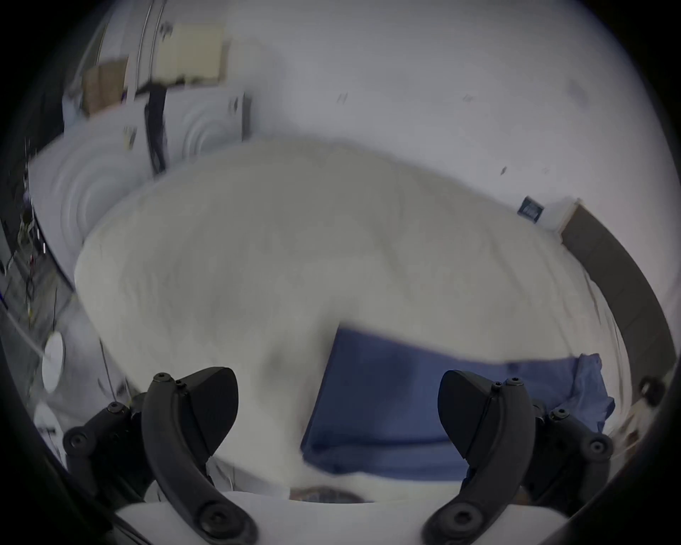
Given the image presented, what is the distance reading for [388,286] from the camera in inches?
11.68

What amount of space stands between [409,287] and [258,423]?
0.888ft

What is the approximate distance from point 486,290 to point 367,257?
0.250 metres

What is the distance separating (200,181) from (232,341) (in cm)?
50.2

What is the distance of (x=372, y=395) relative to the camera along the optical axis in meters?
0.191

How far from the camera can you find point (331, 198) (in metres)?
0.448

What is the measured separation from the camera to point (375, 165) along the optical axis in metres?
0.743

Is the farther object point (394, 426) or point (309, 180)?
point (309, 180)

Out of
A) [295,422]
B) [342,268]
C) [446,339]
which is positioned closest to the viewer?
[295,422]

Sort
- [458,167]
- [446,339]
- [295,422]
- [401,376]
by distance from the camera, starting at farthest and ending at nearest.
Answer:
[458,167], [446,339], [401,376], [295,422]

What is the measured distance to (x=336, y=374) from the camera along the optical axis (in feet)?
0.663

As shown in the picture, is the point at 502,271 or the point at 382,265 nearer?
the point at 382,265

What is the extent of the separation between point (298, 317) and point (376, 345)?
0.102 metres

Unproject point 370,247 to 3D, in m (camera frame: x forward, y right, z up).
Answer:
(0.350, 0.053, 0.046)

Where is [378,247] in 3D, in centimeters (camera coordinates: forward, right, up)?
(35.3, 6.8, 4.7)

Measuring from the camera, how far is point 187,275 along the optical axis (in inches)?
9.88

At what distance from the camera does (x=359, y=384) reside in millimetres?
197

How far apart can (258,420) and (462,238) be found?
0.539 metres

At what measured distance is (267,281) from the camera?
0.271m

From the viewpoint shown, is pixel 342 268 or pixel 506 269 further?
pixel 506 269

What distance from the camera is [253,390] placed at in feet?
0.577

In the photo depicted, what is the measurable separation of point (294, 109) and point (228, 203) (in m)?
0.984

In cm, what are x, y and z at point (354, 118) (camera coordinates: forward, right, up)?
(89.4, 7.7, 84.8)
